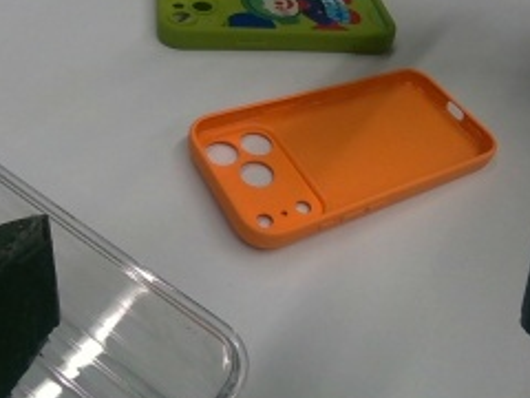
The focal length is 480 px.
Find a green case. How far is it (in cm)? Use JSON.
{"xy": [226, 9], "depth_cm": 29.9}
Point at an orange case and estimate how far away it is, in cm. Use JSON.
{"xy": [308, 158], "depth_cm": 24.1}
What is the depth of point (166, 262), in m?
0.199
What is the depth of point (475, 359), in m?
0.190
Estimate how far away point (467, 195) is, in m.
0.243
